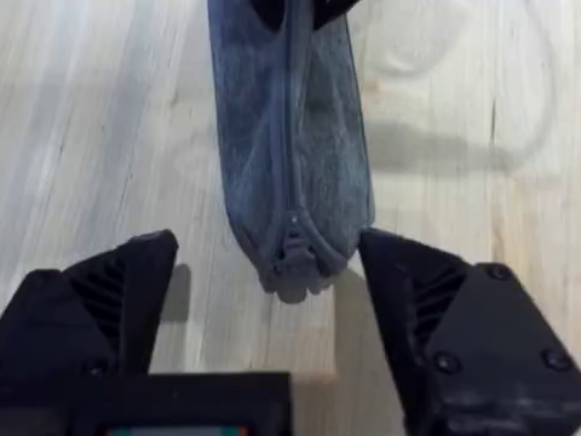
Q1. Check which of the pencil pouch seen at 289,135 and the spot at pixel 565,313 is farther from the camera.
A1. the spot at pixel 565,313

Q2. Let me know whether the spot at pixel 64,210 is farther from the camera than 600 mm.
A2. no

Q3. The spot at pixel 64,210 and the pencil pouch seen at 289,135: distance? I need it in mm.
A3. 151 mm

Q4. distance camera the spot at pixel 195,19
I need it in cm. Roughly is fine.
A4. 29 cm

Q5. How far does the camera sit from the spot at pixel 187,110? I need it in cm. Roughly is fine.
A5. 28 cm

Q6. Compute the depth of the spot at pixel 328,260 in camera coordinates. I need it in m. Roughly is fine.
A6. 0.22 m

